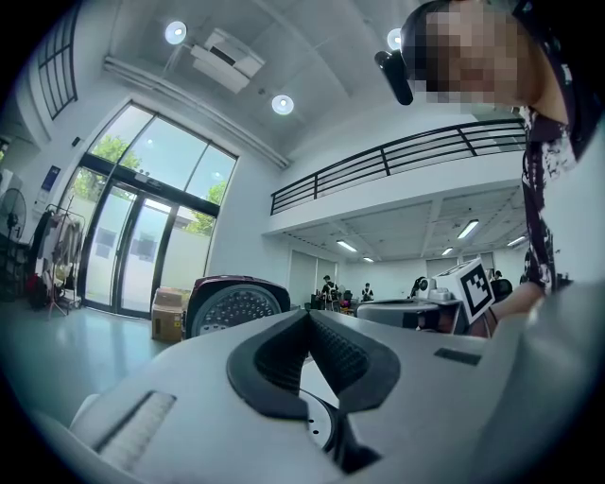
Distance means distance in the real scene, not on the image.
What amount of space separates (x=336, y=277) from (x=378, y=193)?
5.187 metres

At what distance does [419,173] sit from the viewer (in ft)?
5.257

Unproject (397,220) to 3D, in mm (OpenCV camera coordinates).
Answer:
(1968, -402, 2687)

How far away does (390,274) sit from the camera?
5.378m

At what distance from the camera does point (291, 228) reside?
10.167 ft

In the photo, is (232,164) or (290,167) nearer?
(232,164)

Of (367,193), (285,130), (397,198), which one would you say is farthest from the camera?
(285,130)

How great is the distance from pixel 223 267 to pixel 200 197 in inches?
67.28

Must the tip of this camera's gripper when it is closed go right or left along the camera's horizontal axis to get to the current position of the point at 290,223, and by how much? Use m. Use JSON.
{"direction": "left", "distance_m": 0.289}

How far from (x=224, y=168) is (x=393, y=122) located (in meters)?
4.175

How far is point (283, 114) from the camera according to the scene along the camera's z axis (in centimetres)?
341.4

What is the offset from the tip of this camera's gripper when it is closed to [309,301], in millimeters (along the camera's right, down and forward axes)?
(199, 2167, 4822)

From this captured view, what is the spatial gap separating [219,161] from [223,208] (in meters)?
1.417

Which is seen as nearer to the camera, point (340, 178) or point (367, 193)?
point (367, 193)

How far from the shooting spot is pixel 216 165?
3110 mm

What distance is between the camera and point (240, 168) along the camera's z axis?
3415mm

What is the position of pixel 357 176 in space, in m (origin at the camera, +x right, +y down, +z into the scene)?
(1.017, -1.201, 2.479)

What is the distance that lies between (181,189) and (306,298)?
15.793 feet

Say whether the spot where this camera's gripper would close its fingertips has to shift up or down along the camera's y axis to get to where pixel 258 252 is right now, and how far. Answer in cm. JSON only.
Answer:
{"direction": "down", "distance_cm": 28.3}

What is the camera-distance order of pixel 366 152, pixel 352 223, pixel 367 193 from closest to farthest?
1. pixel 367 193
2. pixel 366 152
3. pixel 352 223

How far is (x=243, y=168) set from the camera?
11.429 ft

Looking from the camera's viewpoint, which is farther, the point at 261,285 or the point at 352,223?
the point at 352,223

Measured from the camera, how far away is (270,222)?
3515 millimetres

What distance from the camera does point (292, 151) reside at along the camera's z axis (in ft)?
12.791

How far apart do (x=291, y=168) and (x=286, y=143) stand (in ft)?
3.811

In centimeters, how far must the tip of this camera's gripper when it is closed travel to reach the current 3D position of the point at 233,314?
26.0

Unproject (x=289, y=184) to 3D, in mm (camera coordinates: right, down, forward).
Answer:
(-395, -1540, 3840)
